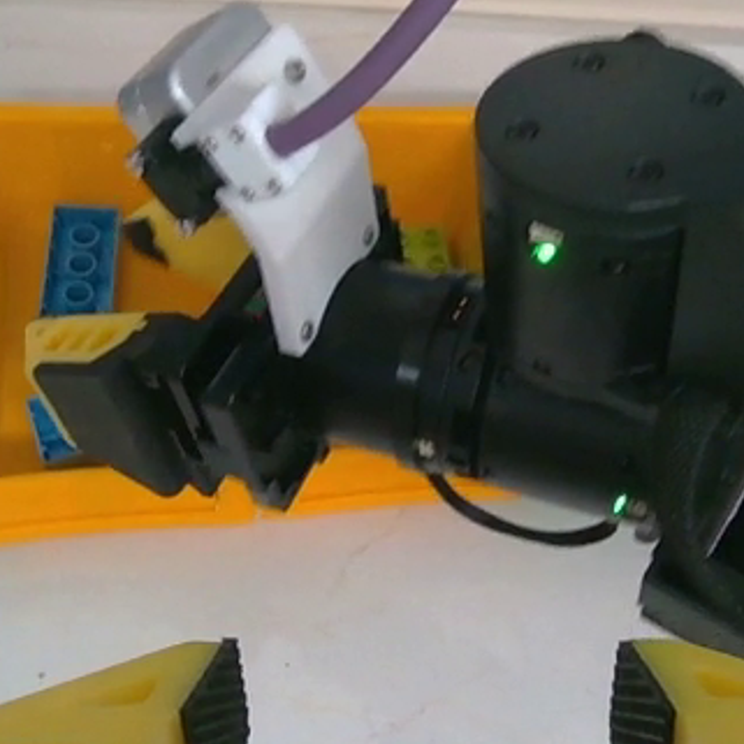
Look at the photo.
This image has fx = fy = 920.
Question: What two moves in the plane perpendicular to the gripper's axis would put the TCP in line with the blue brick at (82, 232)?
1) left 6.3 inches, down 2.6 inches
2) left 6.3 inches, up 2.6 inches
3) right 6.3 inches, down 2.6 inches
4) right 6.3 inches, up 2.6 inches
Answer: 1)

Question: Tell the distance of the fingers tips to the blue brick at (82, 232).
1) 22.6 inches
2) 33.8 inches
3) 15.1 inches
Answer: 3)

